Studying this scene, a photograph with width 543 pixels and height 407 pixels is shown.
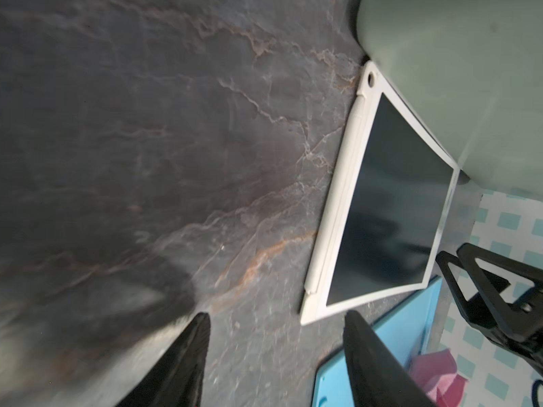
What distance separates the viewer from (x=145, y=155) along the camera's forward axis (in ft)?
0.259

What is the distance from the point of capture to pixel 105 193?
74mm

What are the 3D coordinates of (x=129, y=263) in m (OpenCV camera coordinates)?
(-0.051, 0.020, 0.083)

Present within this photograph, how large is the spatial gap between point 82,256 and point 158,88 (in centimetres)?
5.7

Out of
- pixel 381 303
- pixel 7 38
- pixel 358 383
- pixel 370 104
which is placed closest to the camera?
pixel 7 38

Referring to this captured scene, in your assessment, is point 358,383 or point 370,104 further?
point 370,104

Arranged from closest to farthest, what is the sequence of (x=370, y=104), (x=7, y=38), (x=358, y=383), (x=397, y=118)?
(x=7, y=38)
(x=358, y=383)
(x=370, y=104)
(x=397, y=118)

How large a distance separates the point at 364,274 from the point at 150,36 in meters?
0.194

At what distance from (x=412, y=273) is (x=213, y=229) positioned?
0.256 meters

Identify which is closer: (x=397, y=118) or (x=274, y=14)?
(x=274, y=14)

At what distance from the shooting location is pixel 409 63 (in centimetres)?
12.4

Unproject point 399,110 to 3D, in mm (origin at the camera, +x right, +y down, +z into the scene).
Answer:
(95, -65, 167)

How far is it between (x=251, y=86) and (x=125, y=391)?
12.6 centimetres

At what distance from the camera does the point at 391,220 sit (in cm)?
19.7

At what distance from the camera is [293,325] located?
14.9 cm

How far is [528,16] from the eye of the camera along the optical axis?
0.250 ft

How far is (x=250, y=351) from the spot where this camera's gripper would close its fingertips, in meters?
0.047

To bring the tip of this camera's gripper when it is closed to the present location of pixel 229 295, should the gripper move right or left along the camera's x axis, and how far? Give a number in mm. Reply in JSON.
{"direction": "left", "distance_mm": 22}

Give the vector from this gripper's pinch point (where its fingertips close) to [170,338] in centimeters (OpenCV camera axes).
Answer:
(-4.4, 0.5, 0.2)

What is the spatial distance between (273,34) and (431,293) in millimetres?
379

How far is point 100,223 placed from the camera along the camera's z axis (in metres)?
0.075

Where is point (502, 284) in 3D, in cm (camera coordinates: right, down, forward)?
(25.8, 8.5, 25.1)

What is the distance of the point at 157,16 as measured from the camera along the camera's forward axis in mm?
73

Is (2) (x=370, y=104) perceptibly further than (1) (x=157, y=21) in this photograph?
Yes

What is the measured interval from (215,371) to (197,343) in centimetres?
4.7

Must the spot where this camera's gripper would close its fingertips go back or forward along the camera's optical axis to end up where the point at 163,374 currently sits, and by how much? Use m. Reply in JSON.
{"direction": "back", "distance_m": 0.030}

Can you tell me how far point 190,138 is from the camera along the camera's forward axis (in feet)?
0.284
